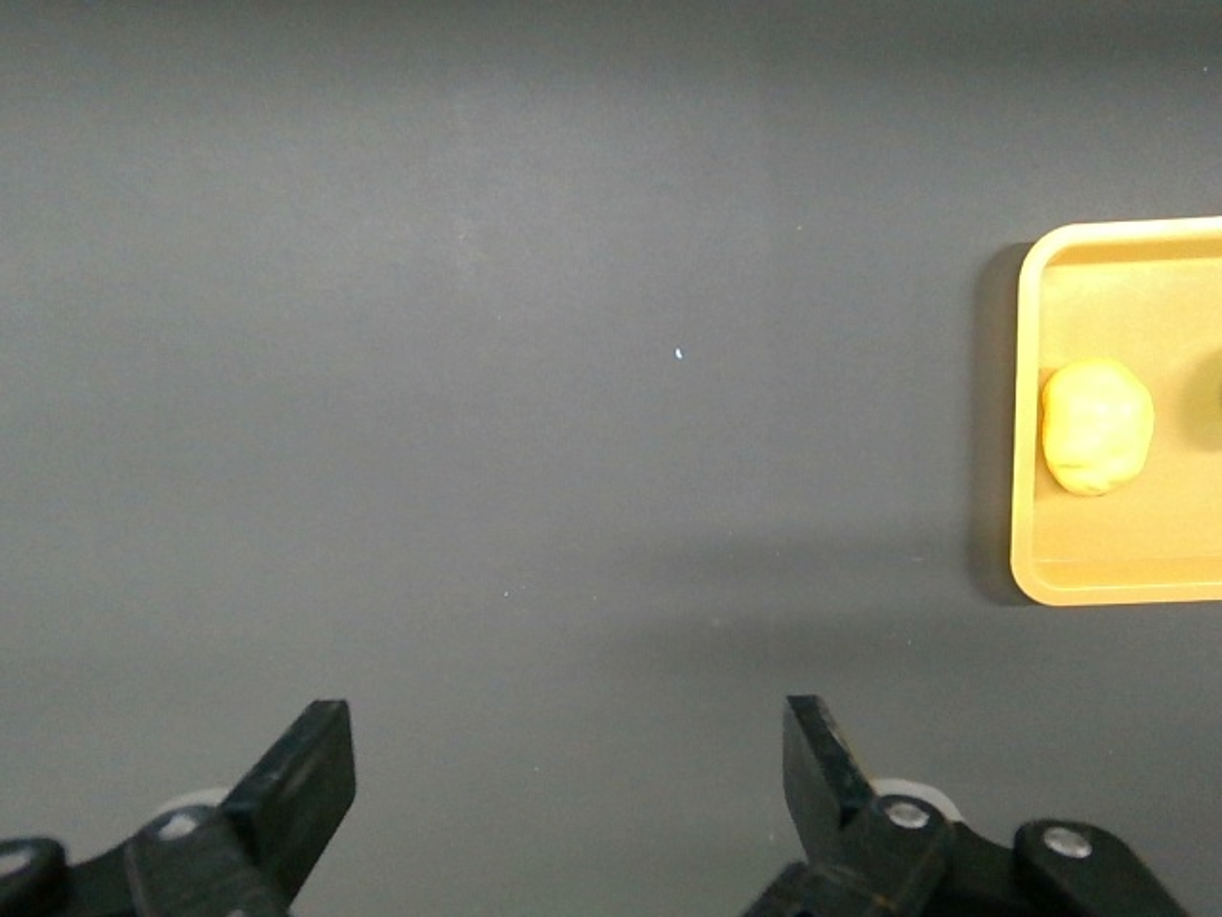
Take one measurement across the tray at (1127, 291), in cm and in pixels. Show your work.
Physical span ≈ 26.3 cm
Opposite edges: (1116, 224), (1116, 602)
Span in pixels = 602 - 224 = 378 px
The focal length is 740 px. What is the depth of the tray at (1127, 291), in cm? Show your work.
Depth = focal length * physical span / span in pixels = 740 * 26.3 / 378 = 51.5 cm
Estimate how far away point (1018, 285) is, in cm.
49.4
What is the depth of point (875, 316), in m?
0.526
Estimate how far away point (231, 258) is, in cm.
53.1
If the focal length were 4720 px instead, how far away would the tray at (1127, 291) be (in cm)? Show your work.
Depth = focal length * physical span / span in pixels = 4720 * 26.3 / 378 = 328.4 cm
